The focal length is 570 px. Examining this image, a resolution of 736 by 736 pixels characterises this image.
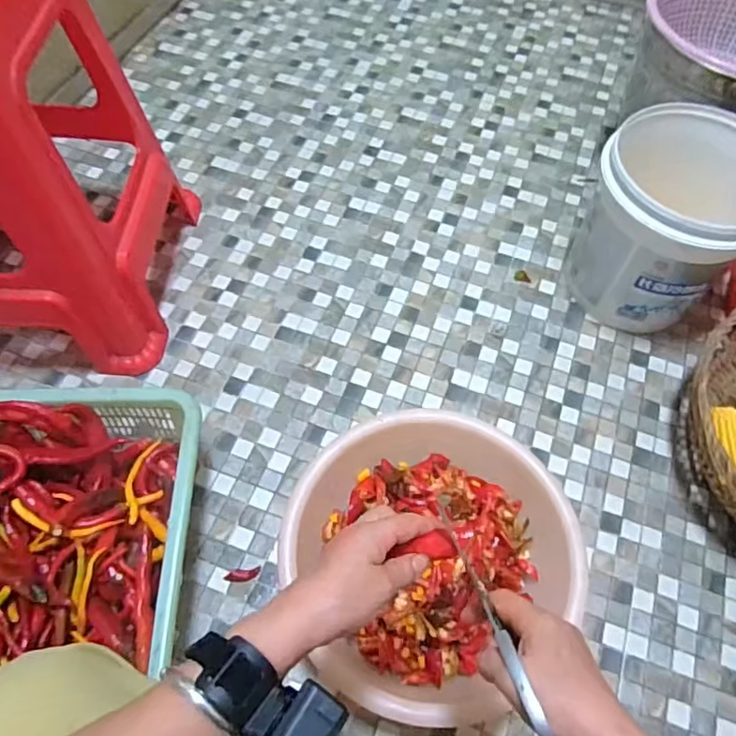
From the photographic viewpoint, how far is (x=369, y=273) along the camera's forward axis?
101.3cm

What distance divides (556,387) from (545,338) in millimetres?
93

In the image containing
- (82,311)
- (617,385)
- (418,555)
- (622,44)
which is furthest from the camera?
(622,44)

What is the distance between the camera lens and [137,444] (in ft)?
2.577

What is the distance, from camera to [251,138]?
1182mm

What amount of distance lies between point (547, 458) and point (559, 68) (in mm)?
950

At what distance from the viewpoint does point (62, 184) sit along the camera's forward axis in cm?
71.3

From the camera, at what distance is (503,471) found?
756mm

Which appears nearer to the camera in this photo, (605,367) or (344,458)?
(344,458)

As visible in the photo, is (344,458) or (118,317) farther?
(118,317)

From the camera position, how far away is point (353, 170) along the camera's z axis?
3.734ft

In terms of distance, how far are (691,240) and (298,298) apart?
1.953ft

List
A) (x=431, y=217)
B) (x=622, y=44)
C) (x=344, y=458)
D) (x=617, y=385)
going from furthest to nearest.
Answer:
(x=622, y=44)
(x=431, y=217)
(x=617, y=385)
(x=344, y=458)

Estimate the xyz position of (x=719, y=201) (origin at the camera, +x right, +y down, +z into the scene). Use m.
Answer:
(0.545, -0.258, 0.886)

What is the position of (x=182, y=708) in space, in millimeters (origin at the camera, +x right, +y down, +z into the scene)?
(-105, 193, 322)

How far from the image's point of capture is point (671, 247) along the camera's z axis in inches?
30.83

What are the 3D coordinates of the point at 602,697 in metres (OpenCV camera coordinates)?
(0.145, 0.203, 0.344)

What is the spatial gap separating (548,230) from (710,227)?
1.097 ft

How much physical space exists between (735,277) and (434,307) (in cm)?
52.3

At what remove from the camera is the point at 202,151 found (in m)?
1.153

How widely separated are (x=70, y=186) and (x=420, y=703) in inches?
28.93

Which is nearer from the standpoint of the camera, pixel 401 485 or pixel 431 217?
pixel 401 485

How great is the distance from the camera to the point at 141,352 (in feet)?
2.954
